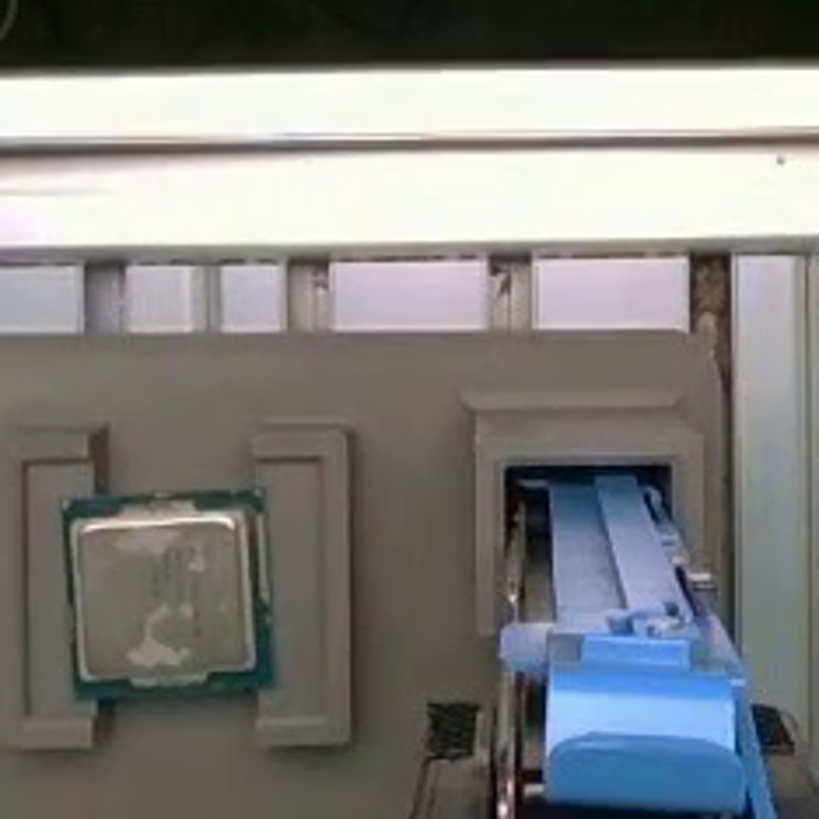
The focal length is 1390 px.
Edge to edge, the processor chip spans 3.5 cm.
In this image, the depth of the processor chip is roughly 25.3 cm.
